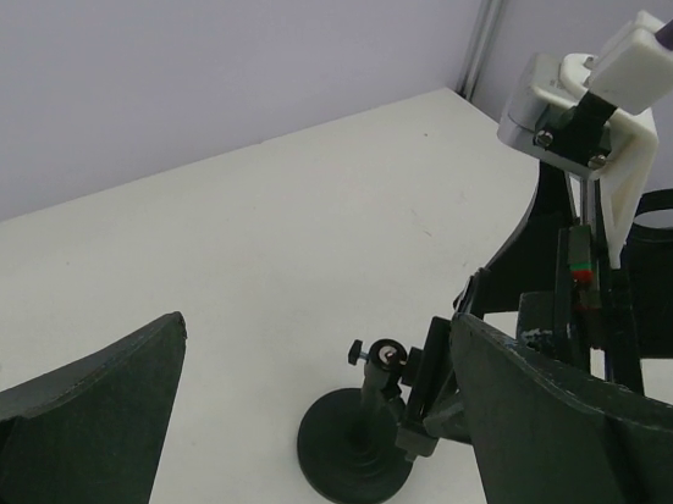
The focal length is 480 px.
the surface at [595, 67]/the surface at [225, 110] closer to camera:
the surface at [595, 67]
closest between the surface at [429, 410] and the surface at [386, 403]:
the surface at [429, 410]
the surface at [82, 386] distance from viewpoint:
9 cm
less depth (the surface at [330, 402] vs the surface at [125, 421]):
the surface at [125, 421]
